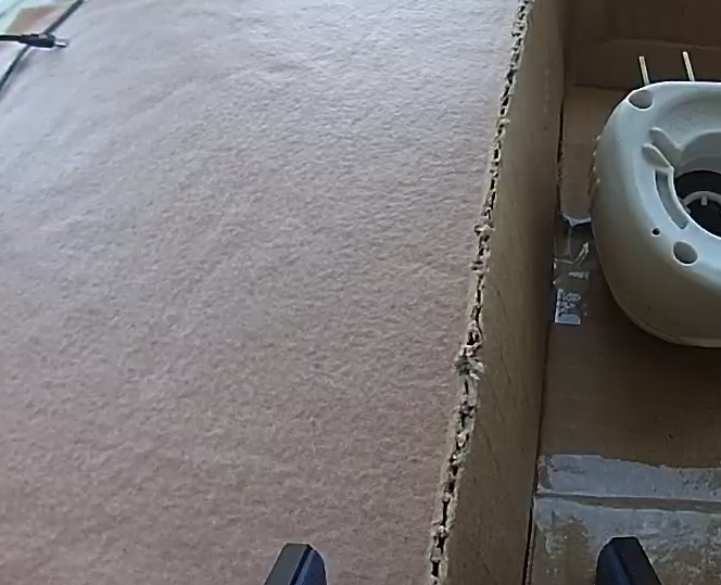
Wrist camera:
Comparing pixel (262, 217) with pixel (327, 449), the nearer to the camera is pixel (327, 449).
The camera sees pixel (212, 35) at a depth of 314 millimeters.
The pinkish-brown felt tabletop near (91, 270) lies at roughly 209 millimeters from the camera.
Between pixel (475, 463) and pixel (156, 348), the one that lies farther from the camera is pixel (156, 348).
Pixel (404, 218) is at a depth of 198 millimeters.
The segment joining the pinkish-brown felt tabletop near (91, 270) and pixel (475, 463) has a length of 166 millimeters.
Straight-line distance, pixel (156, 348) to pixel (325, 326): 48 millimeters.
